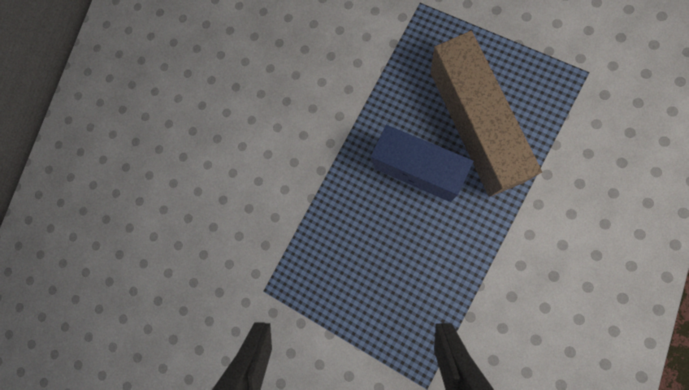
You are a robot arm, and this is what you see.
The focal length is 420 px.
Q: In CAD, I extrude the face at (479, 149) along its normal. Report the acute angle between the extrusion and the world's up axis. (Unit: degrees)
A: 89°.
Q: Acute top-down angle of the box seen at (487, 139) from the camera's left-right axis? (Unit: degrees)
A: 68°.
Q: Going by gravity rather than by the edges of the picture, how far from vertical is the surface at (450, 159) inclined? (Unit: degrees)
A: 90°.
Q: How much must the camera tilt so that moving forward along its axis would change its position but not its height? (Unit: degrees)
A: 79°.
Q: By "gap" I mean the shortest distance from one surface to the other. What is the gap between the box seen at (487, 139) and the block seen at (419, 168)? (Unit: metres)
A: 0.013 metres.
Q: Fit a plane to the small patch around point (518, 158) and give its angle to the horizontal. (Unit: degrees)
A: 0°.
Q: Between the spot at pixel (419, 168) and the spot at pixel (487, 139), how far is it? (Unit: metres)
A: 0.070 metres.
